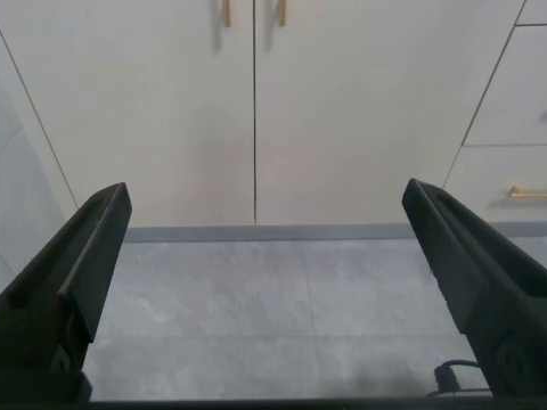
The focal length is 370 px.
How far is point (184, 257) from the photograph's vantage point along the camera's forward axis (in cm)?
92.3

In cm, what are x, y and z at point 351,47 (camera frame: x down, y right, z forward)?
(-25.1, 12.1, 60.0)

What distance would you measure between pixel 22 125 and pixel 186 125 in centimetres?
30.2

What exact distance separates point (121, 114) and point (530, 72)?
0.71m

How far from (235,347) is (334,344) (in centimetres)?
20.5

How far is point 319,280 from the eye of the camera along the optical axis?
89.0 centimetres

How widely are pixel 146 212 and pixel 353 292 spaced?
1.679ft

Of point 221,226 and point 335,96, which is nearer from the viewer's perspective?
point 335,96

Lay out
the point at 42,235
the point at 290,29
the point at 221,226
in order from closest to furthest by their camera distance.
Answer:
the point at 290,29 → the point at 42,235 → the point at 221,226

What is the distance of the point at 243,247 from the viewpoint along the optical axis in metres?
0.96

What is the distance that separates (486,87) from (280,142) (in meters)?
0.37

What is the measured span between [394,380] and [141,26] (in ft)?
2.53

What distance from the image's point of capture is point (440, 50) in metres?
0.62

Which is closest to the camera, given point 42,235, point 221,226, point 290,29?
point 290,29

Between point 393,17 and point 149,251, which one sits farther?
point 149,251

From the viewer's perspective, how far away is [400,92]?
0.66 meters

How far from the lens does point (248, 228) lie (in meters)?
0.94

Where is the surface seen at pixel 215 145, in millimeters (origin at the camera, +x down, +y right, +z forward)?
(-115, -115, 707)

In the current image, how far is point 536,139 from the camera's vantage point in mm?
762

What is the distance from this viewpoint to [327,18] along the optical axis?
0.56 m

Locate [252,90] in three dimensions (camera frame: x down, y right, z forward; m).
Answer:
(-0.197, -0.039, 0.635)

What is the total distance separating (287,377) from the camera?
70.8 cm

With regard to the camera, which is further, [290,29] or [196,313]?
[196,313]
